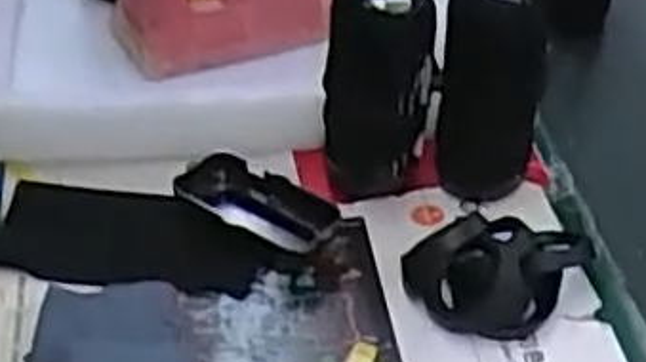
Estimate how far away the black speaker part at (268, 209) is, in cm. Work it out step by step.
Endpoints: (185, 170), (332, 236)
True size ≈ 10.4 cm
Apparent size = sqrt((332 - 185)^2 + (236 - 170)^2) = 161 px
Focal length ≈ 1170 px
Distance from the camera = focal length * true size / apparent size = 1170 * 10.4 / 161 = 75.6 cm
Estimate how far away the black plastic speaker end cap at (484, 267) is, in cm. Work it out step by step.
Endpoints: (401, 259), (561, 286)
True size ≈ 10.0 cm
Apparent size = sqrt((561 - 401)^2 + (286 - 259)^2) = 162 px
Distance from the camera = focal length * true size / apparent size = 1170 * 10.0 / 162 = 72.2 cm
